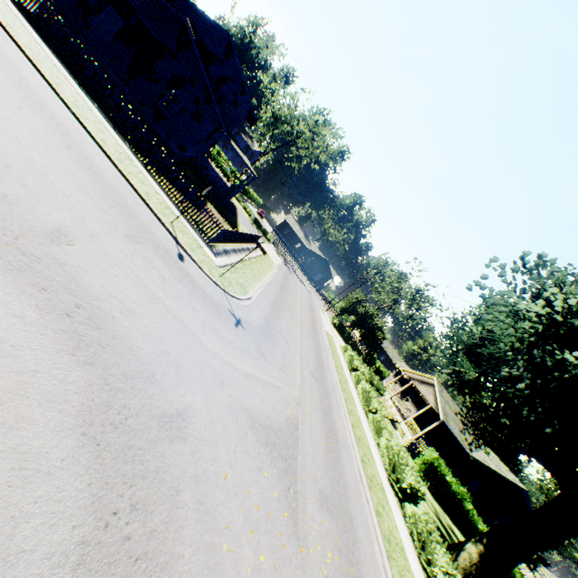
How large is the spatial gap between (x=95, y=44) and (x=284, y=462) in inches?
982

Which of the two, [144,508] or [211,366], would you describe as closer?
[144,508]

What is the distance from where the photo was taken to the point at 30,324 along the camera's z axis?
170 inches

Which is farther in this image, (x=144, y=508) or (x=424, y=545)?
(x=424, y=545)

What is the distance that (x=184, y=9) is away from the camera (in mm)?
25109

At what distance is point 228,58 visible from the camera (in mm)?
27016

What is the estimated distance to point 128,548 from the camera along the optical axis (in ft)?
11.6

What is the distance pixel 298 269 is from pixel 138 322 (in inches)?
2197

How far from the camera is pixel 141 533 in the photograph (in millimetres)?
3773

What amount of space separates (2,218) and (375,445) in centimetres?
1952

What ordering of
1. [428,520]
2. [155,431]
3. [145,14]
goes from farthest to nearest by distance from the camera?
1. [145,14]
2. [428,520]
3. [155,431]

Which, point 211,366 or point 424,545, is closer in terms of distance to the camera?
point 211,366

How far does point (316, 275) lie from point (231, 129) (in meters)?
48.8

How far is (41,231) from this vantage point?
18.8 ft

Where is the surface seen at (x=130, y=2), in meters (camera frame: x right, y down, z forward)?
(-9.43, -17.05, 17.19)

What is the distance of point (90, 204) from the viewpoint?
7.96 metres

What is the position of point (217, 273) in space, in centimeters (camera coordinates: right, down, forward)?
(-327, -72, 1316)

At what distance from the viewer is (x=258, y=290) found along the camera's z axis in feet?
60.7

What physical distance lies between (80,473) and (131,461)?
0.74m

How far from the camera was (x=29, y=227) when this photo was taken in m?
5.55

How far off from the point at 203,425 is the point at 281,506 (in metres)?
2.65

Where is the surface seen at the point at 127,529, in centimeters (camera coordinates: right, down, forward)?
(-205, 306, 367)

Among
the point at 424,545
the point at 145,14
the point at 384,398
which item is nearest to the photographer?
the point at 424,545
